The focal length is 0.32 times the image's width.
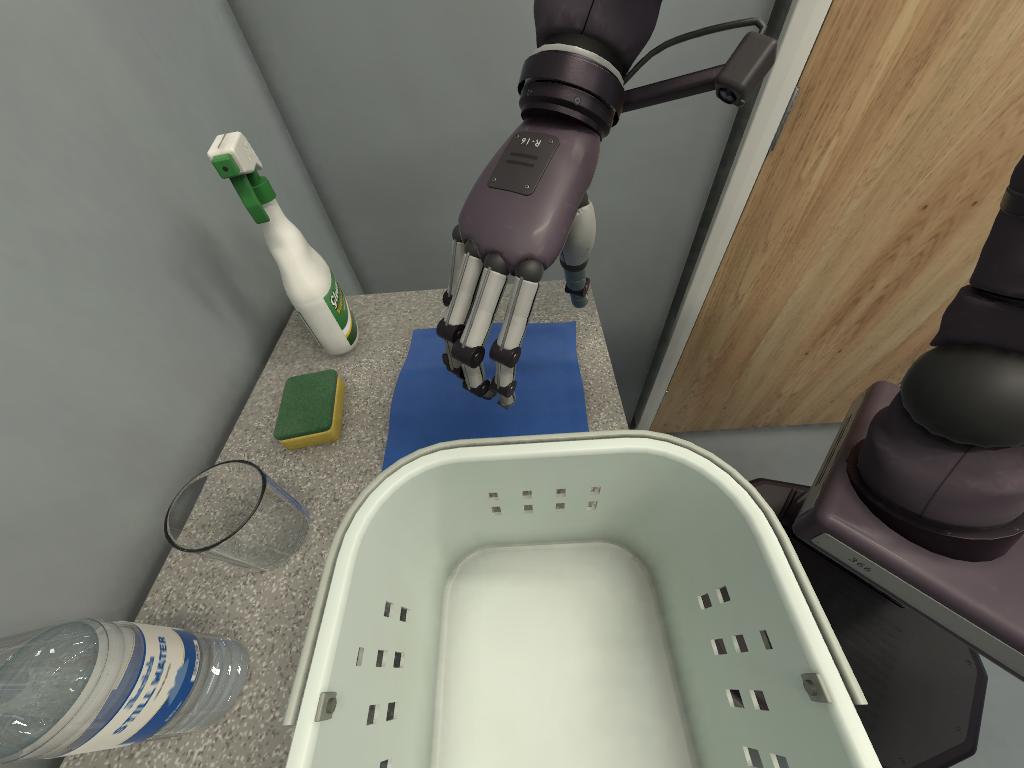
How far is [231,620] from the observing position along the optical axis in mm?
341

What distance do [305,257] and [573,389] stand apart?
14.55 inches

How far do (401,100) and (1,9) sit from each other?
0.44 m

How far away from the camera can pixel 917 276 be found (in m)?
0.90

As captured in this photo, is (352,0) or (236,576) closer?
(236,576)

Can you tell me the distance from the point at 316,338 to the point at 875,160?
3.365 feet

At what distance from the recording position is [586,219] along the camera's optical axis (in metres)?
0.24

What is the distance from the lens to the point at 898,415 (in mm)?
443

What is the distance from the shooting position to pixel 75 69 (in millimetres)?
338

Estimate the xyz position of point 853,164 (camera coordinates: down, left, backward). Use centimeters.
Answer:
(-41.0, -63.8, -69.1)

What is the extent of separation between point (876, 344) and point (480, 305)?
1381 mm

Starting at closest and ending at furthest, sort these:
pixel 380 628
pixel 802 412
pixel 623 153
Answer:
pixel 380 628
pixel 623 153
pixel 802 412

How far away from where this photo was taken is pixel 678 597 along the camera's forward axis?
0.949ft

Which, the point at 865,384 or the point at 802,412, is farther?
the point at 802,412

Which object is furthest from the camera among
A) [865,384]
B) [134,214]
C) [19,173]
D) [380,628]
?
[865,384]

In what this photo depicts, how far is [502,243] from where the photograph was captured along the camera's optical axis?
0.22 metres

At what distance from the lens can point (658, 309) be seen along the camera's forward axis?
3.311ft

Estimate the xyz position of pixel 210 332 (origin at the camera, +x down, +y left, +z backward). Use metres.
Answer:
(-0.065, 0.380, -0.466)

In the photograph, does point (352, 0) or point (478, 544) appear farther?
point (352, 0)

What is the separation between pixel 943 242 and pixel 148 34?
1430mm

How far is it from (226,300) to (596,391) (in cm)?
50.6

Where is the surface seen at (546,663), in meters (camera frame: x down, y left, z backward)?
(0.229, -0.028, -0.303)

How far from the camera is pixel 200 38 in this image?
481 mm
